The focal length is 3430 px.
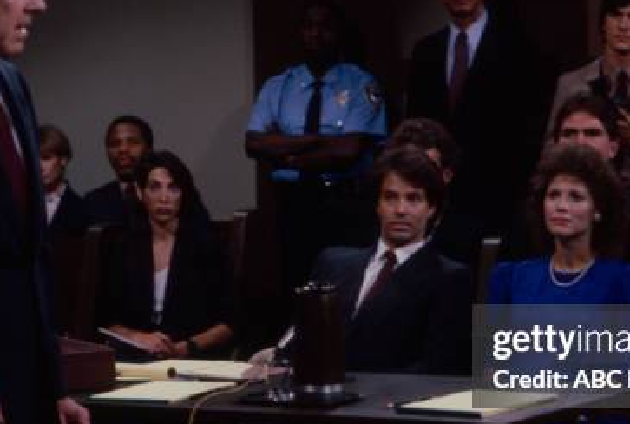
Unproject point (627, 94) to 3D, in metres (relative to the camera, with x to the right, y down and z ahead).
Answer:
(0.98, -0.37, 10.79)

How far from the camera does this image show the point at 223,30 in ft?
49.3

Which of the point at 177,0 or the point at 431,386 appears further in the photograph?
the point at 177,0

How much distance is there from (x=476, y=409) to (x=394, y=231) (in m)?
1.98

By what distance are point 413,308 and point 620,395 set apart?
3.88ft

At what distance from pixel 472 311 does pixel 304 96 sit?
3967 millimetres

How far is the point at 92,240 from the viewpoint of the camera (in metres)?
11.6

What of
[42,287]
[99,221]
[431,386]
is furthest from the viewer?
[99,221]

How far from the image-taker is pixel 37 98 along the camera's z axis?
15776 mm

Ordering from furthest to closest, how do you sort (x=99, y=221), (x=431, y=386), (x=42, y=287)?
(x=99, y=221)
(x=431, y=386)
(x=42, y=287)

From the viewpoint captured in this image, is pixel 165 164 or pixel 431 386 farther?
pixel 165 164

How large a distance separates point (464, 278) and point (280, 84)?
4463 mm

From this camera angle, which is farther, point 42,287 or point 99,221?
point 99,221

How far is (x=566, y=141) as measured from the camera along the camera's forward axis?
9.54m

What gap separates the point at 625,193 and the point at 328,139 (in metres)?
3.77

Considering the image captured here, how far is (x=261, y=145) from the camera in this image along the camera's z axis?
41.5 feet

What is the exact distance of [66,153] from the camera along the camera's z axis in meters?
13.6

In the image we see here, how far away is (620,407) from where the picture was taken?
7.29m

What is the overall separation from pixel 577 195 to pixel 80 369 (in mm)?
1431

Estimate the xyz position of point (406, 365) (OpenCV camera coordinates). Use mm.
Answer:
(231, 386, 8609)

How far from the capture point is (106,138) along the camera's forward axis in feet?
45.5

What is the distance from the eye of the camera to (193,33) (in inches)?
597

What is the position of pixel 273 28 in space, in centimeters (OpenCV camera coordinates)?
(-18, -78, 1464)
